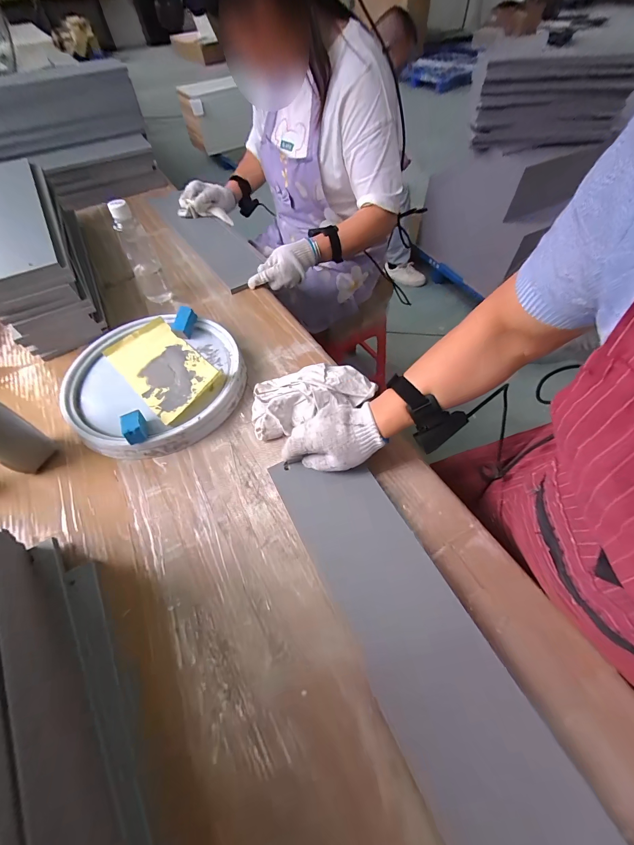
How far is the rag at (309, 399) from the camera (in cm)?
52.6
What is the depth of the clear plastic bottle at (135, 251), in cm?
65.0
